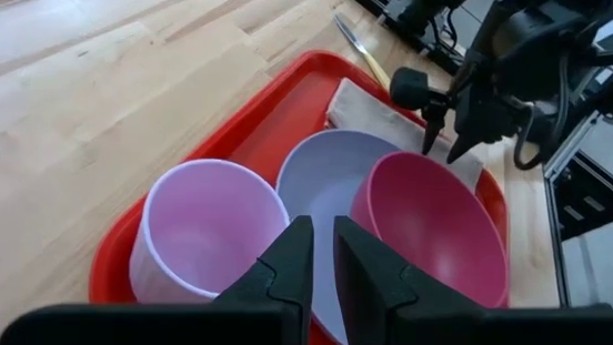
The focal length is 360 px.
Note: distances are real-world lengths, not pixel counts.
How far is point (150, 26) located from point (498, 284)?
1.431 feet

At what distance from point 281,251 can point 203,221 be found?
0.656 ft

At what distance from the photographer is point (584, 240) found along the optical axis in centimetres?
252.0

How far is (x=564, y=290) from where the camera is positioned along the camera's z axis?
1.643 feet

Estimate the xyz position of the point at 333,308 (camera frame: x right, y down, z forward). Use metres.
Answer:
(0.022, 0.111, 0.292)

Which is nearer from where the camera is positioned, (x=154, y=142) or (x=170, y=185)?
(x=170, y=185)

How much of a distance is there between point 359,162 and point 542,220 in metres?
0.37

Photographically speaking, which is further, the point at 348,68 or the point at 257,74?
the point at 348,68

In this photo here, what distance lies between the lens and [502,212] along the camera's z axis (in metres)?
0.50

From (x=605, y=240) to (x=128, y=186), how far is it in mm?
3367

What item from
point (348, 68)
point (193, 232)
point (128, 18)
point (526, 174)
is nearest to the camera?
point (193, 232)

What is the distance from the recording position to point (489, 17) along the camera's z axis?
1.259 ft

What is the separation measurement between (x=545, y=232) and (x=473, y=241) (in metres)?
0.30

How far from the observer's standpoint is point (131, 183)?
0.29 meters

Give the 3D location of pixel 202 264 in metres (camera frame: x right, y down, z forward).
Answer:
(-0.077, 0.069, 0.264)

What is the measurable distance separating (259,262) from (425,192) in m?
0.32

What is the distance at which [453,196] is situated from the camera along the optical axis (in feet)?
1.18

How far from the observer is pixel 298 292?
6.4 cm

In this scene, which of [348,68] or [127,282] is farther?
[348,68]

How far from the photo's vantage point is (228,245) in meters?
0.27

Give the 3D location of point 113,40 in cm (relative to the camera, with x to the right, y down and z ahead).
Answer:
(-19.8, -13.6, 36.1)

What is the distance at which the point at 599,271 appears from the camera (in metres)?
2.38

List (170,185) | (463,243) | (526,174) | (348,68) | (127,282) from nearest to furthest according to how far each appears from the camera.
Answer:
(170,185)
(127,282)
(463,243)
(348,68)
(526,174)
